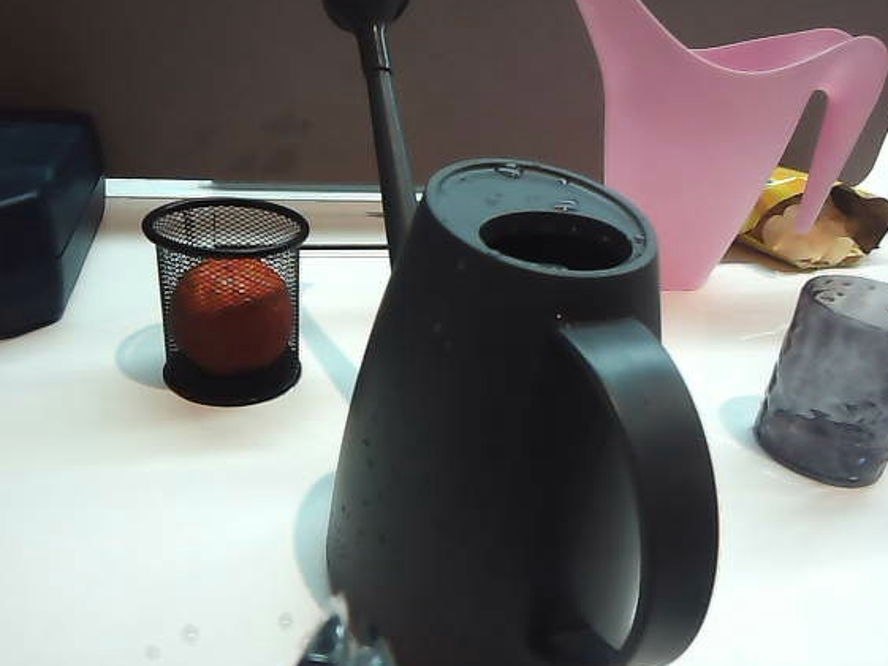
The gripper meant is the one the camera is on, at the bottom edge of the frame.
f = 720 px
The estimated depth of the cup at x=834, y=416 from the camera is 39.2 centimeters.
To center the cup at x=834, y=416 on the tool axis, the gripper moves 23.3 centimeters right and 13.8 centimeters down.
